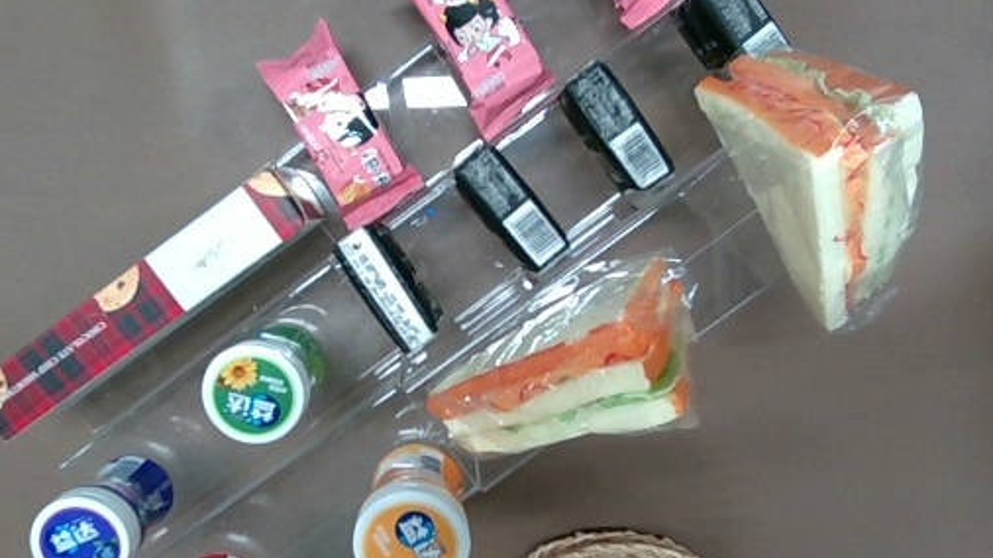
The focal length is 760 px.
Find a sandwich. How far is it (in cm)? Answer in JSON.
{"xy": [819, 134], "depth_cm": 31.3}
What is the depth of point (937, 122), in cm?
54.8
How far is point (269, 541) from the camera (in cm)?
59.0
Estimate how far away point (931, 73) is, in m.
0.541
